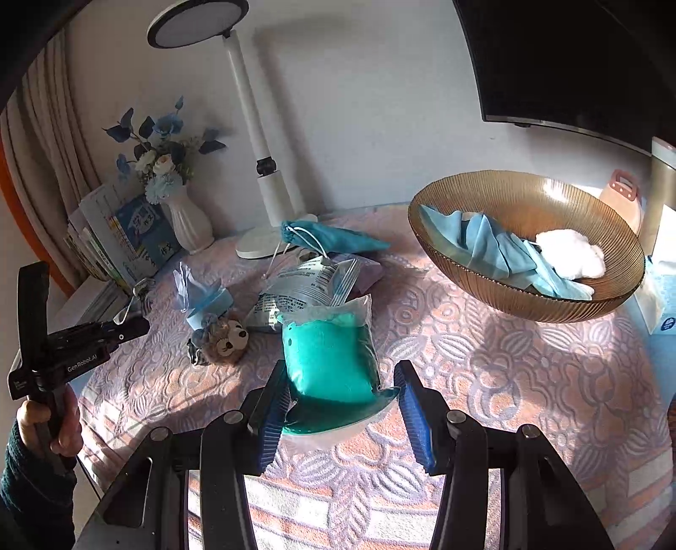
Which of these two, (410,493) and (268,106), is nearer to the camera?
(410,493)

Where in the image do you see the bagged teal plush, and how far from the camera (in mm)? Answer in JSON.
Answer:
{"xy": [330, 356], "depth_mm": 101}

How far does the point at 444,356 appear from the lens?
0.657 feet

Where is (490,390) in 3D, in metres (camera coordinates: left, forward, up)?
(-0.112, 0.165, -0.068)

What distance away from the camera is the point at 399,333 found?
0.763 ft

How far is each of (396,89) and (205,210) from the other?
51.8 centimetres

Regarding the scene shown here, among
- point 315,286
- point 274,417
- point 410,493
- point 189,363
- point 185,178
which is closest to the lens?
point 274,417

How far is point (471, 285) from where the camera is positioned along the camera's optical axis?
0.570ft

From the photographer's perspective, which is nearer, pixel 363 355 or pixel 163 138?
pixel 363 355

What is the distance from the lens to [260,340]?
27.1cm

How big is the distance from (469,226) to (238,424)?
253 millimetres

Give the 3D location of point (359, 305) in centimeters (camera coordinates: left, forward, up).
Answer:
(-0.8, 11.3, -0.3)

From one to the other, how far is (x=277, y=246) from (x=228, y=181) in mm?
268

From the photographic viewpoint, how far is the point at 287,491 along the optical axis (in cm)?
14.7

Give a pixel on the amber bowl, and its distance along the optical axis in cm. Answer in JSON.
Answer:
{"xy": [444, 258], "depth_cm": 17.9}

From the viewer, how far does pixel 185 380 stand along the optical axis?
9.97 inches

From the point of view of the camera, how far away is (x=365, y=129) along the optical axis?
0.390m

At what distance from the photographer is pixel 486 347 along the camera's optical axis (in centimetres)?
19.2

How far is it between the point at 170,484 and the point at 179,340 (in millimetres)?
316
